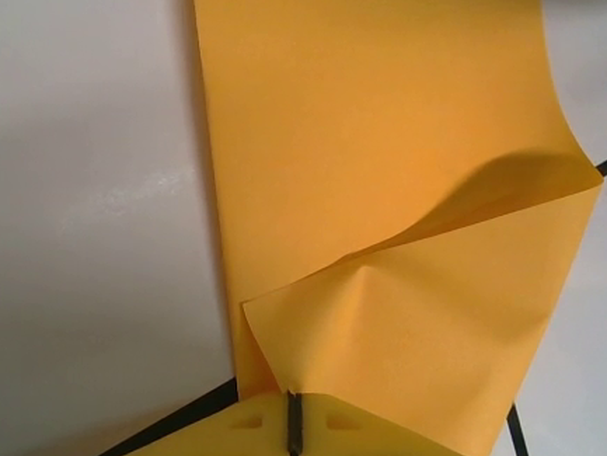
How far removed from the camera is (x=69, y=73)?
7.8cm

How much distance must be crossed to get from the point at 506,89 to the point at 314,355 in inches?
3.10

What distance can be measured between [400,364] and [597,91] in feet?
0.323

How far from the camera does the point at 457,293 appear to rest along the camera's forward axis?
0.391 ft

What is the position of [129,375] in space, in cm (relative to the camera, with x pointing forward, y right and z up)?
(8.3, -2.6, -2.2)

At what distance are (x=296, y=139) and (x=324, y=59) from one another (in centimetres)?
1.7

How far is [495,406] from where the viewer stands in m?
0.127

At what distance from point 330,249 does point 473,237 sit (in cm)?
3.8

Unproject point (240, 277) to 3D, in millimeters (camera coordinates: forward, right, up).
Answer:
(93, -11, -8)

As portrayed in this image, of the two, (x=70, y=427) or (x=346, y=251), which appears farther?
(x=346, y=251)

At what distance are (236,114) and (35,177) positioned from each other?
0.033 m

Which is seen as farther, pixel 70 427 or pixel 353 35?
pixel 353 35

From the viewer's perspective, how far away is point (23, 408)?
75 millimetres

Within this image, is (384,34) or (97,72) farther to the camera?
(384,34)

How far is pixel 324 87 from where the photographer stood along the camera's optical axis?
0.102 metres

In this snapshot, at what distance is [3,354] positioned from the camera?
0.073 meters

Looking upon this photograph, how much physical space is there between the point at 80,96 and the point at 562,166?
117 mm

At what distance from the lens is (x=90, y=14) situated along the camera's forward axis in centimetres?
8.0

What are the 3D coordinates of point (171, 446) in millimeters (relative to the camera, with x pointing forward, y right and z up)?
(73, -17, -29)

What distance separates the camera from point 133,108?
0.083 meters

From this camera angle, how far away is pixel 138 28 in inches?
3.29
